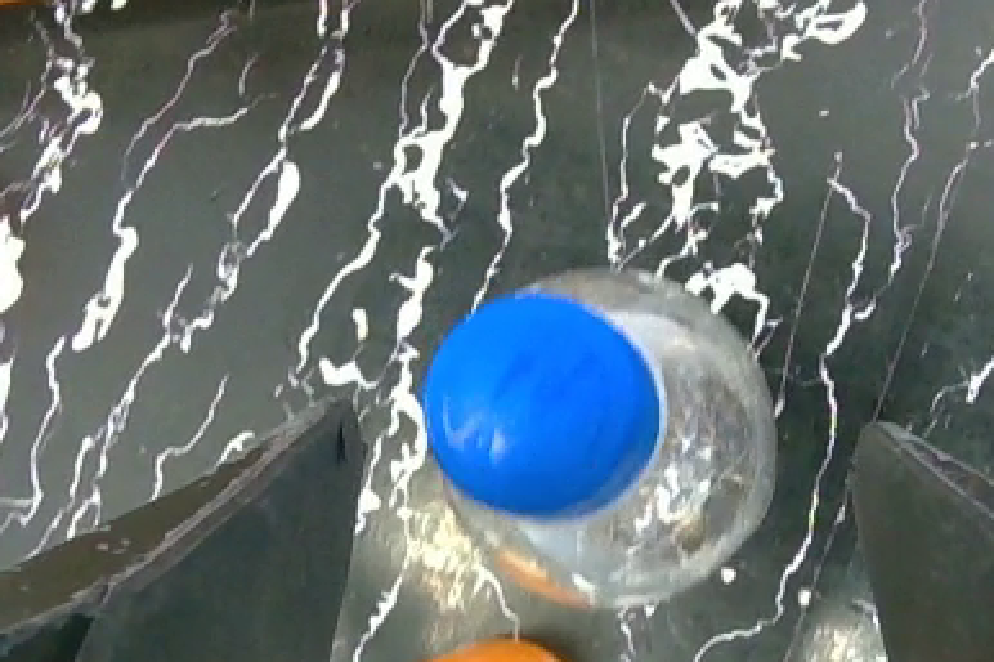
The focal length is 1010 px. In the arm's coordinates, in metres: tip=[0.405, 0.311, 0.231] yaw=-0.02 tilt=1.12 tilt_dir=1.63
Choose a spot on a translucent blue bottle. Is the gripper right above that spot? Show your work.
Translucent blue bottle: at (601, 413)
Spot straight below the gripper: (595, 446)
Gap right in the picture ≈ 0.005 m
Gap up in the picture ≈ 0.002 m
Picture right, in the arm's axes = (cos(yaw), sin(yaw)) = (cos(-0.02), sin(-0.02)) = (1.000, -0.020)
Picture up, in the arm's axes = (-sin(yaw), cos(yaw)) = (0.020, 1.000)
Move = gap right × picture right + gap up × picture up = 0.005 × (1.000, -0.020) + 0.002 × (0.020, 1.000) = (0.005, 0.002) m
Target = tip + move = (0.405, 0.311) + (0.005, 0.002) = (0.410, 0.313) m
Distance to move = √(0.005² + 0.002²) = 0.005 m
Lined up (within 0.02 m)? 0.005 < 0.02, so yes
